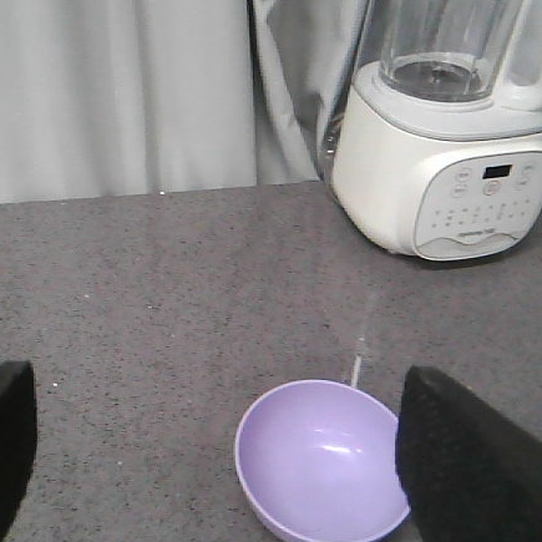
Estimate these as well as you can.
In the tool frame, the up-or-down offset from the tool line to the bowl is 24.8 centimeters down.
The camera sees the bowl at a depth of 49.8 centimeters.
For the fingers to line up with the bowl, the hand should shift 8.0 centimeters right.
